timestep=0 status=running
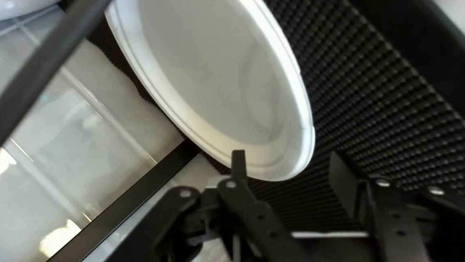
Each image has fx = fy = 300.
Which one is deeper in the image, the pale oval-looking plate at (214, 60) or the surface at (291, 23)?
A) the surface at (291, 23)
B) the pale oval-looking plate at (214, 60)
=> B) the pale oval-looking plate at (214, 60)
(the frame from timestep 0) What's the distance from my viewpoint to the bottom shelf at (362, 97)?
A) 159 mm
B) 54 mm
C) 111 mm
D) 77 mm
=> A) 159 mm
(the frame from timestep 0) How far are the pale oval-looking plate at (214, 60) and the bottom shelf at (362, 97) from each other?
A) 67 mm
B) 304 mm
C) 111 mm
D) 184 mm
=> C) 111 mm
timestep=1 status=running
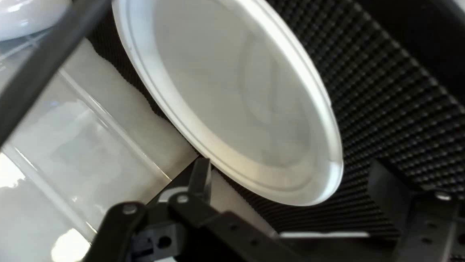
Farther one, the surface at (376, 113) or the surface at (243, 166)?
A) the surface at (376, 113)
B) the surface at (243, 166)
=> B) the surface at (243, 166)
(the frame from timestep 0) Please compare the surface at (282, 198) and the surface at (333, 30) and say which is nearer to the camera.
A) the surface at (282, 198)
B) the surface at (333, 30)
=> B) the surface at (333, 30)
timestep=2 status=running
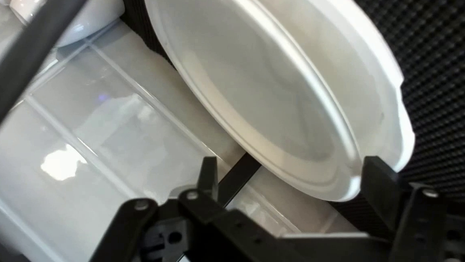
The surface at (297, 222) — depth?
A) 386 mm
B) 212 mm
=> A) 386 mm
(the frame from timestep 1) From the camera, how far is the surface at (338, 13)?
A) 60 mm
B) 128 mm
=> B) 128 mm
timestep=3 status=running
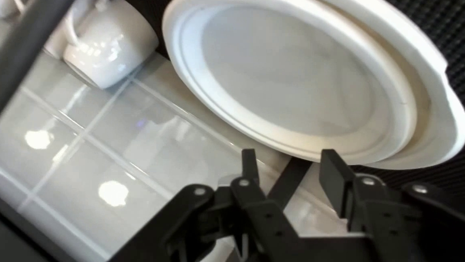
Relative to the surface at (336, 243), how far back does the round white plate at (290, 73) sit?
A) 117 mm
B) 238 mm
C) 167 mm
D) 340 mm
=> C) 167 mm
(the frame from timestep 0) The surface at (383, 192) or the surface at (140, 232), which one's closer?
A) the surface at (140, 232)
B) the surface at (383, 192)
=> A) the surface at (140, 232)
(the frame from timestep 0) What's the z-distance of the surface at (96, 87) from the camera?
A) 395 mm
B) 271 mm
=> A) 395 mm
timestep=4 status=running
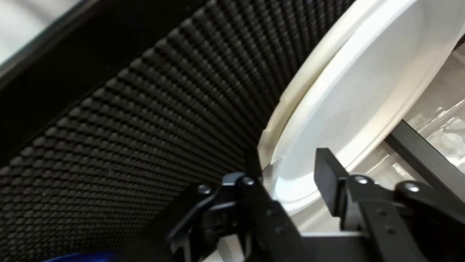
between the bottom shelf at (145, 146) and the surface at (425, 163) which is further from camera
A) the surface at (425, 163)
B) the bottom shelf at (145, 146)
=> A) the surface at (425, 163)
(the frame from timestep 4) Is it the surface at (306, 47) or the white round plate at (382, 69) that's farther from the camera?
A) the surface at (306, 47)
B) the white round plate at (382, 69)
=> B) the white round plate at (382, 69)
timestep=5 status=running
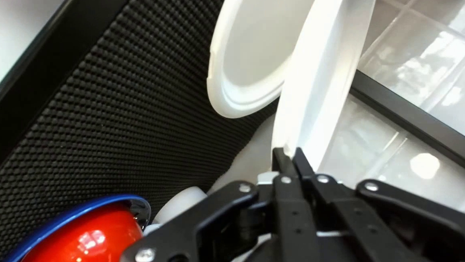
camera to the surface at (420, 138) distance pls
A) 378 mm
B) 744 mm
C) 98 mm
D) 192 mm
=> A) 378 mm
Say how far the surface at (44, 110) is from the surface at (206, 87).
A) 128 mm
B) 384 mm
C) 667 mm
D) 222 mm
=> A) 128 mm
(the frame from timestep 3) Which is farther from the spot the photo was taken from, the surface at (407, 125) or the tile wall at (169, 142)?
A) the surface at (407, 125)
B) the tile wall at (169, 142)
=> B) the tile wall at (169, 142)
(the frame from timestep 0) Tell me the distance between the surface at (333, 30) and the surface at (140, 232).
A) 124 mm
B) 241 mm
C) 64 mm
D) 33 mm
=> A) 124 mm
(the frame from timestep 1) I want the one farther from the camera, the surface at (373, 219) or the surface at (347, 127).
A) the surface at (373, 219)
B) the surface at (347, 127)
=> A) the surface at (373, 219)
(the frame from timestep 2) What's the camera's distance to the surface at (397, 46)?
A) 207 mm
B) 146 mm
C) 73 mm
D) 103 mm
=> B) 146 mm
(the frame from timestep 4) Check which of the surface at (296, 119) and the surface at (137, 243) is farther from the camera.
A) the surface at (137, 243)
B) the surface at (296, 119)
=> B) the surface at (296, 119)
